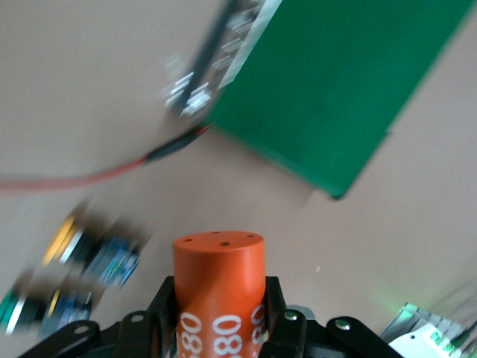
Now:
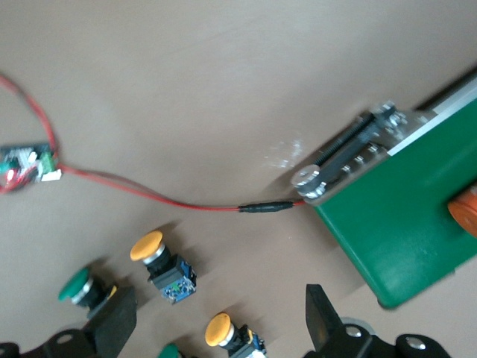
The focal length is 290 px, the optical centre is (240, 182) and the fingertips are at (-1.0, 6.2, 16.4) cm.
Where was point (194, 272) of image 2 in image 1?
[136, 243]
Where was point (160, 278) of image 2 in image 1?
[93, 266]
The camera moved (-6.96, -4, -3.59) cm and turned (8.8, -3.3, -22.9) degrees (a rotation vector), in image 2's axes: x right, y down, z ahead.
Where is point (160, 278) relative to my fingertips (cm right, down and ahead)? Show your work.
In image 1: (93, 266)
Lens distortion: small
Without the rotation = (93, 266) rotated by (-8.8, 3.3, 22.9) degrees = (78, 249)
Shift in x = 78 − 160 = -82 px
Pixels from centre = 78 − 240 = -162 px
Depth = (focal length × move right − pixels from centre × move ahead) / shift = (290 × (-6.96) − (-162) × (-3.59)) / (-82) = (-2018.4 − 581.58) / (-82) = -2599.98 / (-82) = 31.7 cm
Right of the camera = (x − centre x) × depth / focal length = (160 − 240) × 31.7 / 290 = -8.7 cm
Down from the camera = (y − centre y) × depth / focal length = (278 − 182) × 31.7 / 290 = 10.5 cm
From the fingertips = (right, down, depth) − fingertips = (-8.7, 10.5, 31.7) − (-1.0, 6.2, 16.4) = (-7.7, 4.3, 15.3) cm
Between the fingers? no
